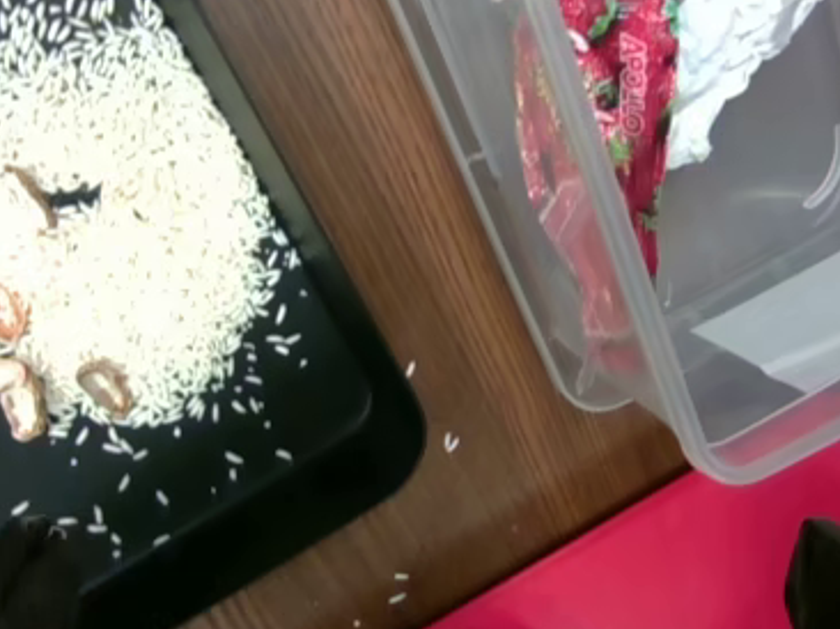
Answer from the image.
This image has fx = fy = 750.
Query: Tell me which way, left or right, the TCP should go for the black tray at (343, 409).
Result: left
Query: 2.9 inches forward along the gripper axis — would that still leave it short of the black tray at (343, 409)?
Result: yes
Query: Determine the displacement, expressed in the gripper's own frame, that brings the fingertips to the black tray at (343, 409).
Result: left by 1.3 inches, down by 3.6 inches and forward by 6.4 inches
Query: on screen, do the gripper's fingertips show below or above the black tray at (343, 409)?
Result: below
